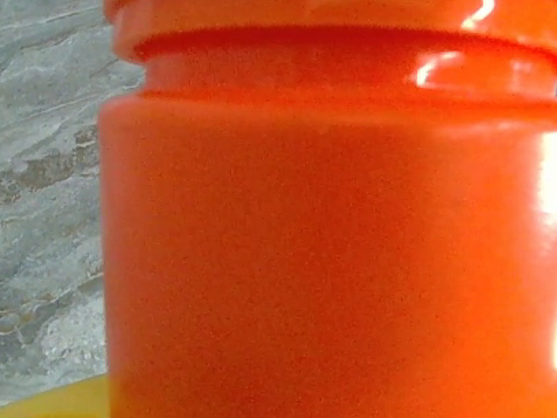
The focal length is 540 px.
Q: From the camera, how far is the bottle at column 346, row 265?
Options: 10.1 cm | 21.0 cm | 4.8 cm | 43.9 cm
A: 4.8 cm
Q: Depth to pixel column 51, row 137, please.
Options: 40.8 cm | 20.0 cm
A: 40.8 cm
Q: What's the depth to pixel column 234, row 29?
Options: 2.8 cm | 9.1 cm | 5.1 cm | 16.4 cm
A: 5.1 cm
